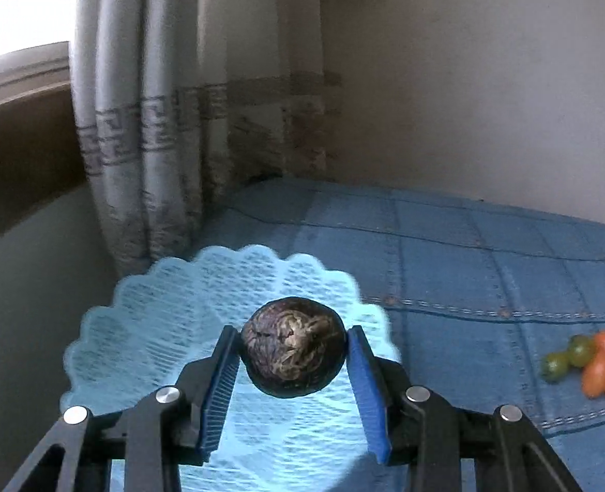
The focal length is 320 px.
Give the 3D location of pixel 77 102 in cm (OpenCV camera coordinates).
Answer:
(-19.9, -13.1, 21.1)

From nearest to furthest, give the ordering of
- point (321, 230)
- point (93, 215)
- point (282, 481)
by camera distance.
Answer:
point (282, 481) → point (93, 215) → point (321, 230)

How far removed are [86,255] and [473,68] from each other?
1209mm

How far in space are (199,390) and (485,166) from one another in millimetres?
1253

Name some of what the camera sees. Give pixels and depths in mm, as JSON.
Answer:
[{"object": "dark wrinkled fruit", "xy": [291, 354], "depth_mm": 99}, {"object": "light-blue lattice basket", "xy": [170, 330], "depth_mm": 244}]

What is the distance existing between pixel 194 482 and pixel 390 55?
119.3 cm

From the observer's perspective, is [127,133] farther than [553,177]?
No

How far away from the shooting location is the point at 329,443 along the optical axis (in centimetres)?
16.2

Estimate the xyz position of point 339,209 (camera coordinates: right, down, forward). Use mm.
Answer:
(54, -53, 458)

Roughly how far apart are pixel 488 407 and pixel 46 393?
1.374 ft

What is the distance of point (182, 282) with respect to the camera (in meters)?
0.261

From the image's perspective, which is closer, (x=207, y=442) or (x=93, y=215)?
(x=207, y=442)

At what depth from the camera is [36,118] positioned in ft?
0.674

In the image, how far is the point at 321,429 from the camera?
17.7cm

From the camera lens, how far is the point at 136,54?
0.209m

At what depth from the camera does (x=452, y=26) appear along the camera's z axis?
0.823m

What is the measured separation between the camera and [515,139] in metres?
0.949

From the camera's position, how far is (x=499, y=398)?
20.0 cm
